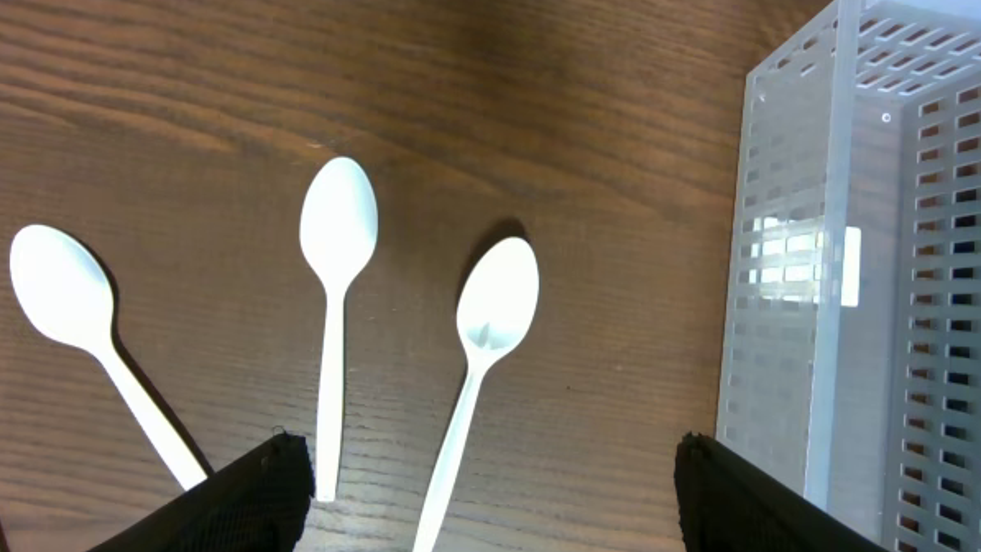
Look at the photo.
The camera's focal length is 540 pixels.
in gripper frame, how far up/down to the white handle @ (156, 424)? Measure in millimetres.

It's 102 mm down.

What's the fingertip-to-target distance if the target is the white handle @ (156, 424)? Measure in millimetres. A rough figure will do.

I estimate 224 mm.

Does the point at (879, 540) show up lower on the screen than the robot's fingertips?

Yes.

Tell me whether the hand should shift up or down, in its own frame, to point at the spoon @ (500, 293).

Go down.

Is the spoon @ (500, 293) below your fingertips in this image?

No.

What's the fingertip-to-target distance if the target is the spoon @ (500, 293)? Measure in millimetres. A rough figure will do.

I estimate 174 mm.

